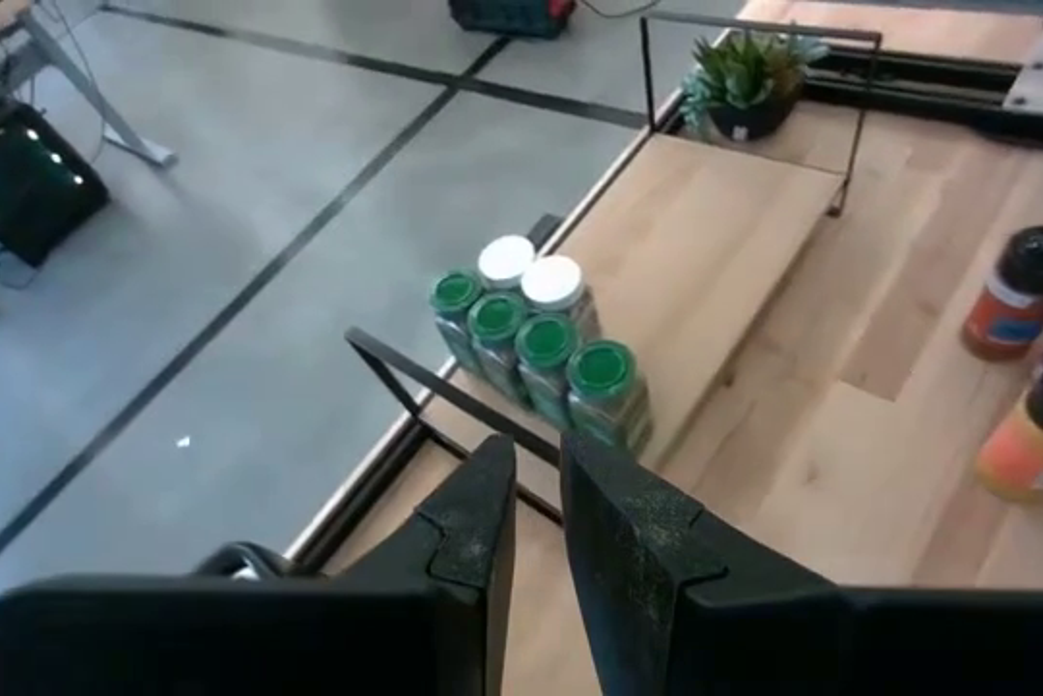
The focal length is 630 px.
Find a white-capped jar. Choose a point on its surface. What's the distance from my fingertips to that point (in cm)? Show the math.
Where the fingertips would meet: at (529, 462), depth: about 11.0 cm
White-capped jar: at (555, 289), depth: about 45.0 cm
Forward = object depth - fingertip depth = 45.0 - 11.0 = 34.0 cm
Right of the fingertips: about 5.0 cm
Down from the fingertips: about -6.5 cm
Total distance = sqrt(forward^2 + right^2 + down^2) = sqrt(34.0^2 + 5.0^2 + (-6.5)^2) = 35.0 cm
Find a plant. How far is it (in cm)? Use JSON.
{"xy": [748, 70], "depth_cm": 61.7}
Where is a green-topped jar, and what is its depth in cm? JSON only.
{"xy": [611, 406], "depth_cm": 40.0}
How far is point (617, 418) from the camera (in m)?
0.411
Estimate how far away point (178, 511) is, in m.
1.629
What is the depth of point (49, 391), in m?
2.068
